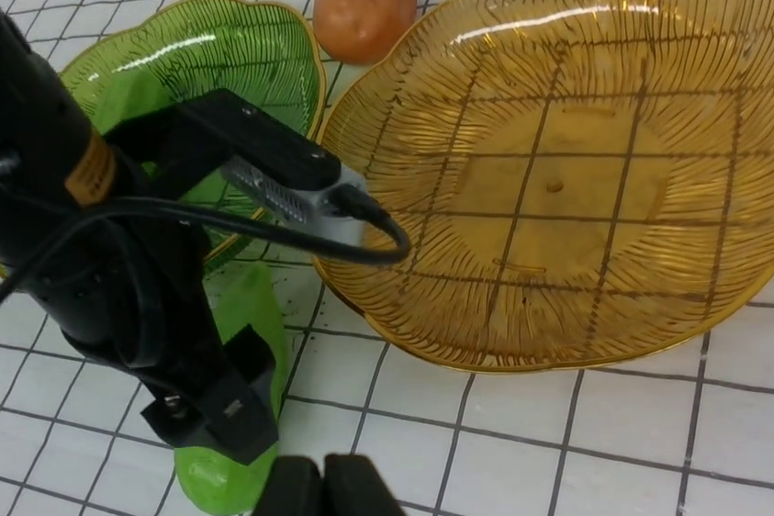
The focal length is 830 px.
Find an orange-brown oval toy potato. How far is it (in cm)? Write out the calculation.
Position in the image: (364, 5)
Edges: (314, 10), (415, 10)
Span in pixels = 415 - 314 = 101 px
True span ≈ 6.1 cm
Depth = focal length × true span / span in pixels = 830 × 6.1 / 101 = 50.1 cm
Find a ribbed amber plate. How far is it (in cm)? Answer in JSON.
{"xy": [592, 131], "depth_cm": 44.0}
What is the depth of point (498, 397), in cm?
38.5
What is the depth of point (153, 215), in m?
0.28
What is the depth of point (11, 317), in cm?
55.4
